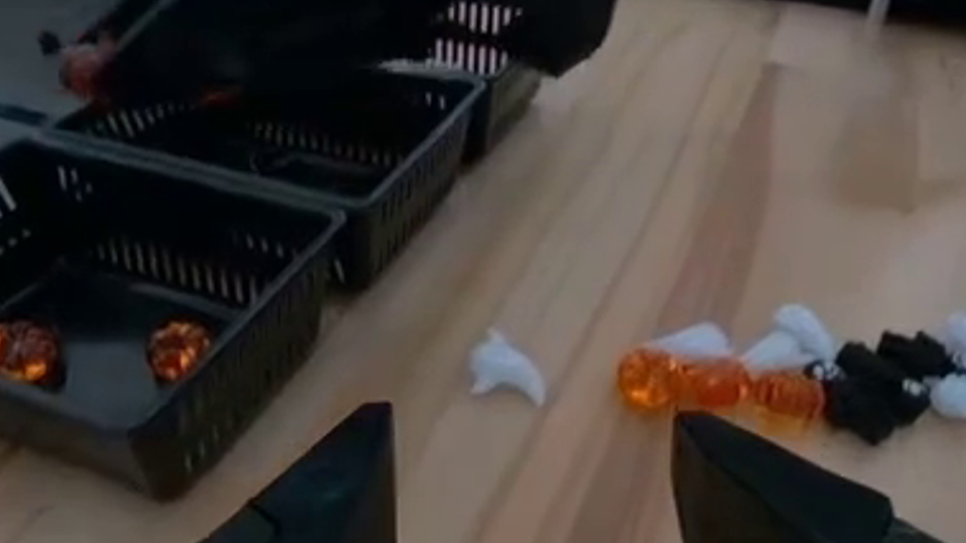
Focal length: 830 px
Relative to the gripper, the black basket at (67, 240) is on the left.
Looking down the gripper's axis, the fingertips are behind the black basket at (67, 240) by 23.3 cm.
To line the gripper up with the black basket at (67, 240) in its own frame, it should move 19.0 cm to the left and 3.4 cm down.
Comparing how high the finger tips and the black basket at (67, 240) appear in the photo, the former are lower.
